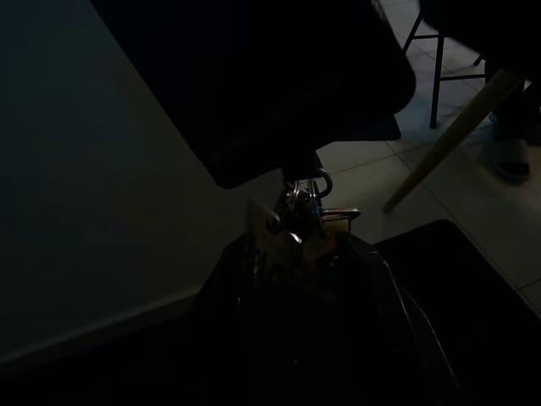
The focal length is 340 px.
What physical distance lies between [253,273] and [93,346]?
0.93 m

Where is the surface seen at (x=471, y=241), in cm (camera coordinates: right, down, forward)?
(58.5, 10.4, 101.2)

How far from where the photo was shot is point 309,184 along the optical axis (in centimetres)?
10.4

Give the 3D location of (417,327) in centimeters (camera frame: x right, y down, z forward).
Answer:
(3.1, 2.6, 7.3)

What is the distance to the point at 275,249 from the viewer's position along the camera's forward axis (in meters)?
0.10

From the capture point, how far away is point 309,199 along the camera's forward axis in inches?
3.97

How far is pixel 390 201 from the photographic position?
3.376ft

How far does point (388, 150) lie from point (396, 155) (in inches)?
1.17

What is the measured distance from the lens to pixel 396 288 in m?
0.08

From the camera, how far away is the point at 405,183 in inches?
38.46

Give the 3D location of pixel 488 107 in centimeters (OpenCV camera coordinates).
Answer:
(48.1, -22.1, 76.5)

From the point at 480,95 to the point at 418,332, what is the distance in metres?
0.87

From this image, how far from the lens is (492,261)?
0.98 meters

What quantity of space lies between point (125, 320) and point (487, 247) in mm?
1012

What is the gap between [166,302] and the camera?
0.81 meters

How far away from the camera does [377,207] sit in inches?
41.69

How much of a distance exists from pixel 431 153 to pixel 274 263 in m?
0.90
